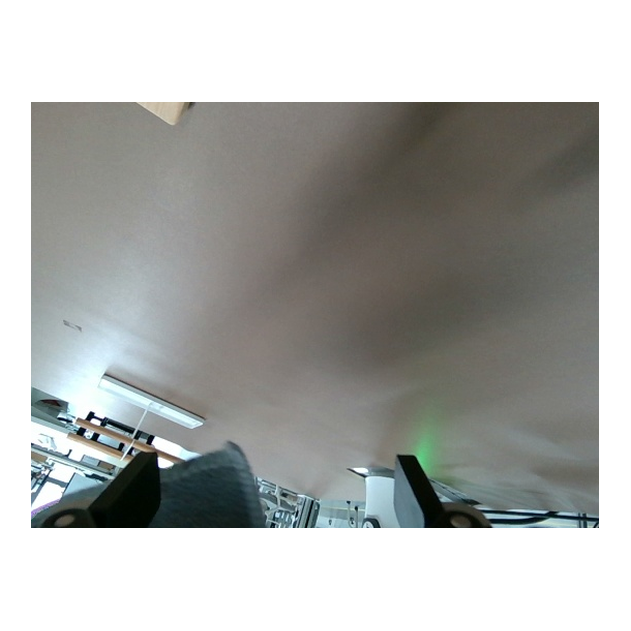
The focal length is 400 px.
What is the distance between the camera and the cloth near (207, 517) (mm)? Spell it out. One hundred sixty millimetres.
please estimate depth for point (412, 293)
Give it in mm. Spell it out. Three hundred thirty-seven millimetres.
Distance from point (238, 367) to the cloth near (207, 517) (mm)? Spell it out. Four hundred thirty-one millimetres.
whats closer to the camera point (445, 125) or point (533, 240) Point (445, 125).
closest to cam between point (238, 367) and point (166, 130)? Point (166, 130).
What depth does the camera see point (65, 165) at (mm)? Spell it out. Three hundred twenty-four millimetres.
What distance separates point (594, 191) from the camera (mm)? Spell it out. Two hundred twenty-one millimetres.
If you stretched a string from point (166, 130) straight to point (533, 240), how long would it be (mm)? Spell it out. Two hundred fifty-three millimetres.
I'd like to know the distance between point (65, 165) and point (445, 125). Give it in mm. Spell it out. Two hundred ninety-seven millimetres.
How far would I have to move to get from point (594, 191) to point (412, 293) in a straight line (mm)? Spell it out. One hundred forty-six millimetres.
